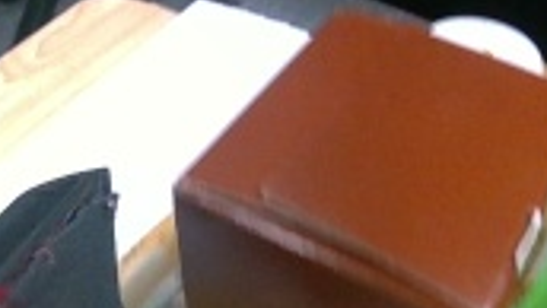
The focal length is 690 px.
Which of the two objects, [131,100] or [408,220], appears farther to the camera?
[131,100]

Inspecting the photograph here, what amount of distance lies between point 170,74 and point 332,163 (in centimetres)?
32.7

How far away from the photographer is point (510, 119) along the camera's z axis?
0.348ft

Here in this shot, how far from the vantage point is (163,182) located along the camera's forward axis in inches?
13.95

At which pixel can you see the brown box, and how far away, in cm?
(370,290), 8.8 cm

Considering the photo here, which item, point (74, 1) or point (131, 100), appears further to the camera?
point (74, 1)

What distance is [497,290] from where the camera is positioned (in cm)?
8.5

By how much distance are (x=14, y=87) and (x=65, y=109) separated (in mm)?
42

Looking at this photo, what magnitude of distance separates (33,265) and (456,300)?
1.94 inches

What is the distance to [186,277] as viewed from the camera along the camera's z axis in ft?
0.319

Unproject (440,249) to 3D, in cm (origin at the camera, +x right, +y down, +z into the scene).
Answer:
(2.2, 1.2, 8.8)

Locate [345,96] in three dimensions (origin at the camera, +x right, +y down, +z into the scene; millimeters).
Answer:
(11, -9, 110)

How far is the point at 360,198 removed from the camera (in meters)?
0.094

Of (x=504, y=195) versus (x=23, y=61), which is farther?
(x=23, y=61)

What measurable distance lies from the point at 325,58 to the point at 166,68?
31.3cm

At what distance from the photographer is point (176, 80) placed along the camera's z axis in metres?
0.412

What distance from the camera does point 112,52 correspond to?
1.517 ft

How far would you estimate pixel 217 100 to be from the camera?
1.314 feet
